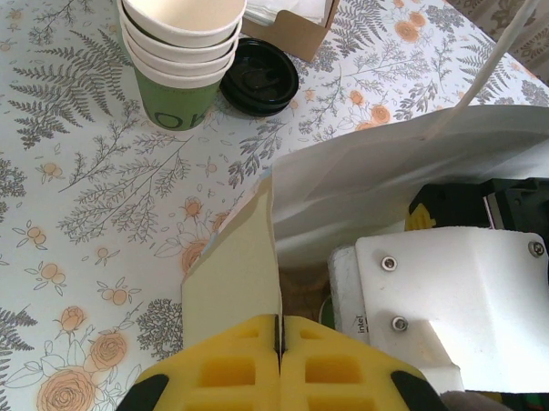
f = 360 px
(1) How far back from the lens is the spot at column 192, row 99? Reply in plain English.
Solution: It's 30.7 cm away.
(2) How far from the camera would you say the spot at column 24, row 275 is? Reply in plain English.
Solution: The camera is 29.0 cm from the spot at column 24, row 275.
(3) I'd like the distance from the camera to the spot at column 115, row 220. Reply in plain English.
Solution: Estimated at 32.6 cm.
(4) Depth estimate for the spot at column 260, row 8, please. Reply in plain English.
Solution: 41.4 cm, roughly.
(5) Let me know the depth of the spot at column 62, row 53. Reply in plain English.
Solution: That's 36.5 cm.
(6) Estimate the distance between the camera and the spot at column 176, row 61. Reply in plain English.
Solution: It's 25.3 cm away.
